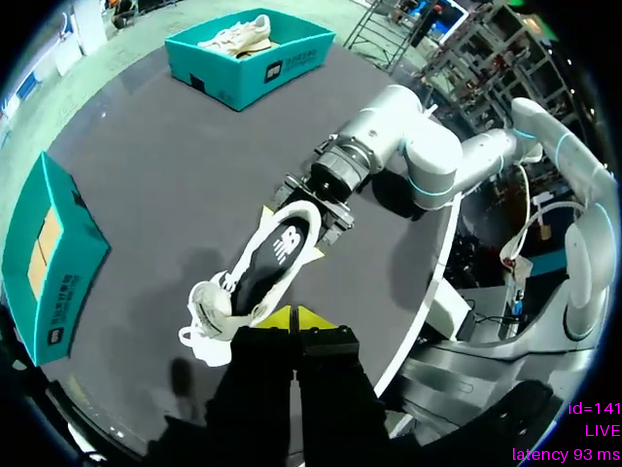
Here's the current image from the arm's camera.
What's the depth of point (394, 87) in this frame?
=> approximately 30.3 cm
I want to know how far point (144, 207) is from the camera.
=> approximately 30.3 cm
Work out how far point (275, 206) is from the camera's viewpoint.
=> approximately 32.2 cm
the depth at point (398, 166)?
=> approximately 48.0 cm
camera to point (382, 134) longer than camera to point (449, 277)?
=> nope
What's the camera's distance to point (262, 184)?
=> approximately 37.4 cm
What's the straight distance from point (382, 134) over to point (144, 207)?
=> approximately 44.3 cm
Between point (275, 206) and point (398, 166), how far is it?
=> approximately 35.9 cm
